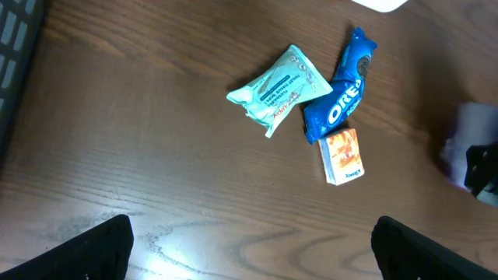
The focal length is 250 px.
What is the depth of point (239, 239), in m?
0.35
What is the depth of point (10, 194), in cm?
27.2
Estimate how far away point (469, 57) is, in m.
0.48
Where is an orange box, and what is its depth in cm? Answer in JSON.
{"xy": [339, 148], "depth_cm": 36.1}
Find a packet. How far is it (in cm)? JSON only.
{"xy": [291, 84], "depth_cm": 31.9}
